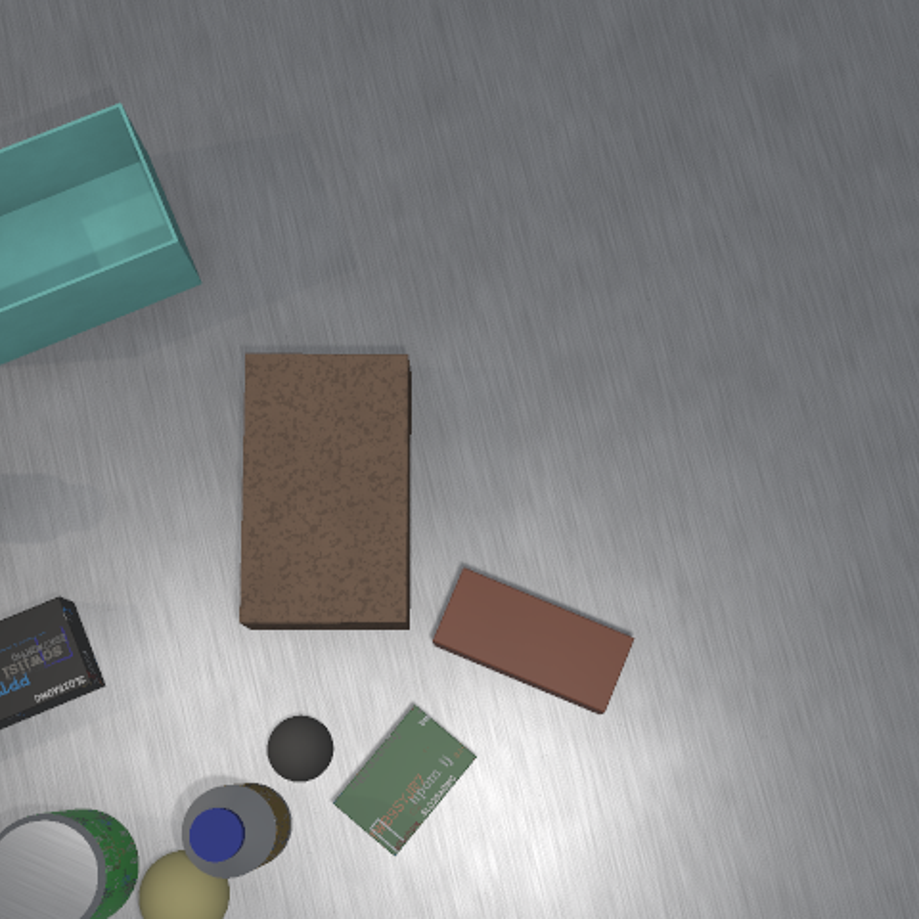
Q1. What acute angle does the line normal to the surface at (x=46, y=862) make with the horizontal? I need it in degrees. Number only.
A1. 90

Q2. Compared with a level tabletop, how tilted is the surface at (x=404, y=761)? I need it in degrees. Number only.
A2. 0

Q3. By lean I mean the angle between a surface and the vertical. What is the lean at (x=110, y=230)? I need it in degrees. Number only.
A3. 90

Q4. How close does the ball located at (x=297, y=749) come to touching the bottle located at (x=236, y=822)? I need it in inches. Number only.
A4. 0.4

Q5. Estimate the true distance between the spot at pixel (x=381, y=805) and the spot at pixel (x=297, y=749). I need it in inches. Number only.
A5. 2.5

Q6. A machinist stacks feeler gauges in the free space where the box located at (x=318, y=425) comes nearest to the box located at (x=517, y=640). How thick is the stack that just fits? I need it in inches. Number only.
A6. 0.8

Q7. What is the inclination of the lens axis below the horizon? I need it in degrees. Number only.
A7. 80

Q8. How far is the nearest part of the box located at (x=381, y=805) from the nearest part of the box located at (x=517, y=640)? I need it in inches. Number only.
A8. 1.6

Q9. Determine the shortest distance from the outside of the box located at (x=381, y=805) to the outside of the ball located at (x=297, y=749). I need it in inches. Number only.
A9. 0.7

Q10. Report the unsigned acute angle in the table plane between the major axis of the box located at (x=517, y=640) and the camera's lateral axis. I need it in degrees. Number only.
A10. 23

